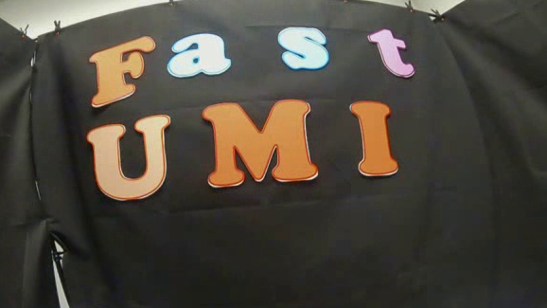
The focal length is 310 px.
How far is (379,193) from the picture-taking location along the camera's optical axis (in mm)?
1200

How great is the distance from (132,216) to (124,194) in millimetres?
105

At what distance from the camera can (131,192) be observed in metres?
1.10

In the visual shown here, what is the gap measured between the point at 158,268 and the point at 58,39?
1337 millimetres

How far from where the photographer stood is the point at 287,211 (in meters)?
1.15

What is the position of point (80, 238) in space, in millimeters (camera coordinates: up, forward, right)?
(-363, 1075, -808)

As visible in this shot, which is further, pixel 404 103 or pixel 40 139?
pixel 404 103

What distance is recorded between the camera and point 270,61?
1261 mm

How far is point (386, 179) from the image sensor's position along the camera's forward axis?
121.6 centimetres

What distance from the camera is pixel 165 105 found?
116.4 centimetres

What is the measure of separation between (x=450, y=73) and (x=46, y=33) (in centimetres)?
197.2

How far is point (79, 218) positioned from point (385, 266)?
51.83 inches

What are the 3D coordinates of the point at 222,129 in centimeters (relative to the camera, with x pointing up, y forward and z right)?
(11.1, 116.3, -18.7)

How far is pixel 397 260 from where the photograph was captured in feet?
3.79

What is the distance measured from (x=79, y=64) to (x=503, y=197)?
81.16 inches

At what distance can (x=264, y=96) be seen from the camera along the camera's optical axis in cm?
121.8

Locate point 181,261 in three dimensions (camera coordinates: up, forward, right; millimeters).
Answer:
(-468, 1098, -360)

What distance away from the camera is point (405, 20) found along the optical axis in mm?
1466

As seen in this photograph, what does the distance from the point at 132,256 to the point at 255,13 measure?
4.413 ft

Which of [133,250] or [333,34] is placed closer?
[133,250]
